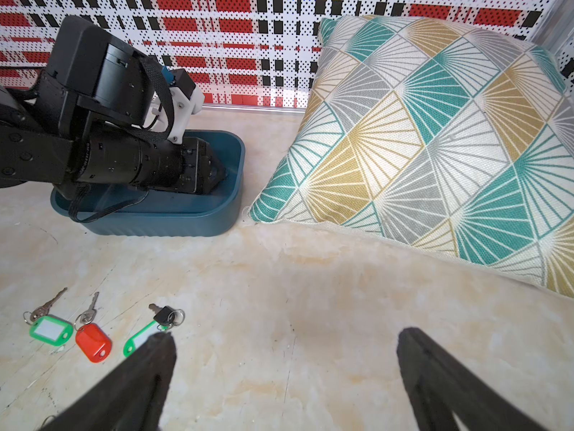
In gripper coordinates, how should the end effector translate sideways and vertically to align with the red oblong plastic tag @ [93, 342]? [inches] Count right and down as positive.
-8, 6
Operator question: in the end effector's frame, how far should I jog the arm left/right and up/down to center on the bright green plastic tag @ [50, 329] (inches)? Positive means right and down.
-11, 6
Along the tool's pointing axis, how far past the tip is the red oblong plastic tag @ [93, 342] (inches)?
5
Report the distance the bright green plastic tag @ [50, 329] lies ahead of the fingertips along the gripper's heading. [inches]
5
